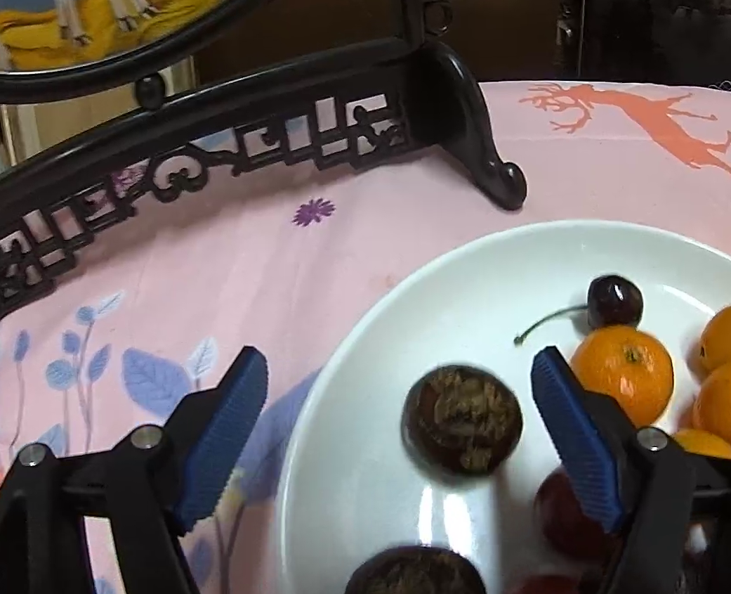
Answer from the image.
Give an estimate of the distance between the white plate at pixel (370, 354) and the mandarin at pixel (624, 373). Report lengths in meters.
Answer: 0.094 meters
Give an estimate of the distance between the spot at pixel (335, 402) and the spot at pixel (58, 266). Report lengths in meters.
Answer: 0.210 meters
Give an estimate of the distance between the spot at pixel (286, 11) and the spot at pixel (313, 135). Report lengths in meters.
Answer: 0.741 meters
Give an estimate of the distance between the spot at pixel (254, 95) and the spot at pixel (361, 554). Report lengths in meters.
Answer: 0.223 meters
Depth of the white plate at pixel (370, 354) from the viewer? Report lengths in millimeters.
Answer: 160 millimeters
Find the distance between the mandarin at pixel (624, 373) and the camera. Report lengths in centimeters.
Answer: 13.3 centimeters
